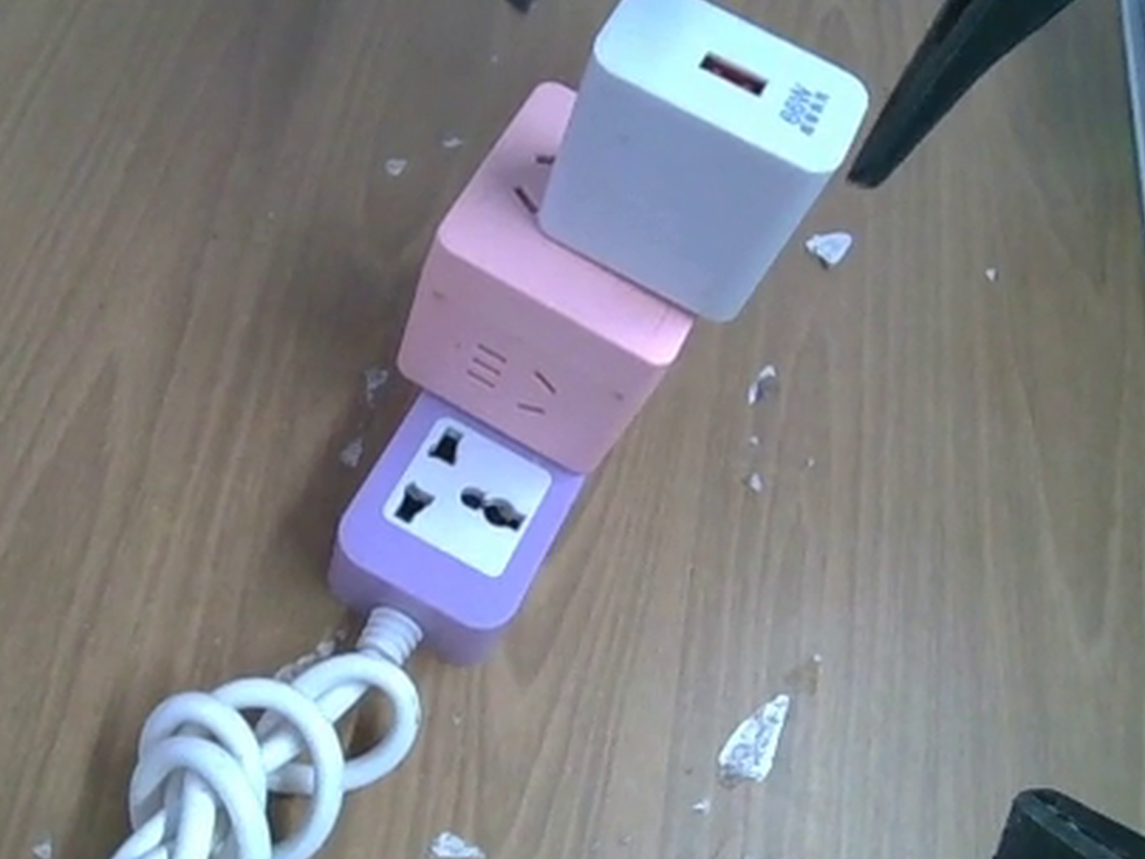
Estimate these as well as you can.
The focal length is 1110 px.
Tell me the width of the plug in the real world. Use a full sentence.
The estimated width of the plug is 1.9 inches.
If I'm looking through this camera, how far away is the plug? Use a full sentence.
Relative to the camera, the plug sits at a depth of 8.0 inches.
